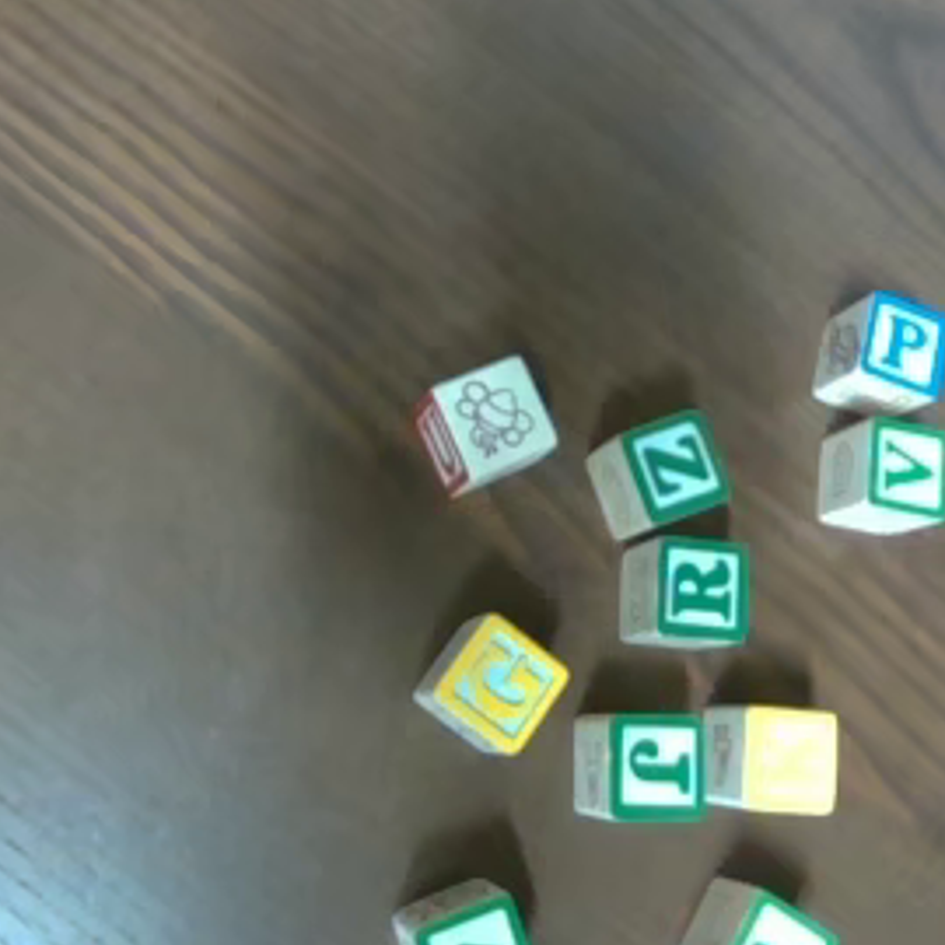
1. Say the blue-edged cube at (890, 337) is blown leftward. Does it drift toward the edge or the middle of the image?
The middle.
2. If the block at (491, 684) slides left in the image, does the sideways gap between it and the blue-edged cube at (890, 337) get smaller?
No.
